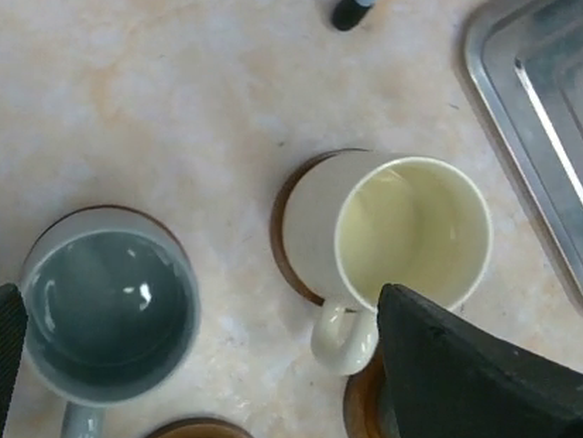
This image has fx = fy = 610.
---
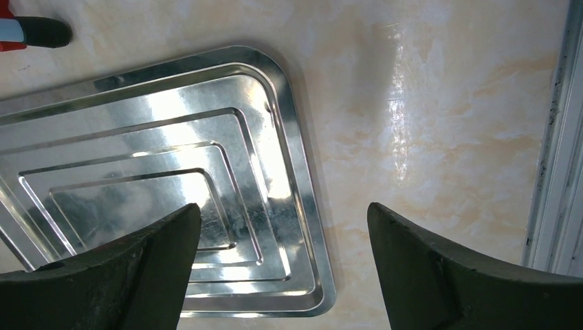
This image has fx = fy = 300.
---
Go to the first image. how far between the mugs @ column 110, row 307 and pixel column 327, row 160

16.4 centimetres

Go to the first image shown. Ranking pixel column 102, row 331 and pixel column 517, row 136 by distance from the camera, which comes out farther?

Pixel column 517, row 136

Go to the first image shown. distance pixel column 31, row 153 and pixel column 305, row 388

24.0 centimetres

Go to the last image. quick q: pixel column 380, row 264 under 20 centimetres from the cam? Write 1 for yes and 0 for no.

1

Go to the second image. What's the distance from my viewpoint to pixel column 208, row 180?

25.3 centimetres

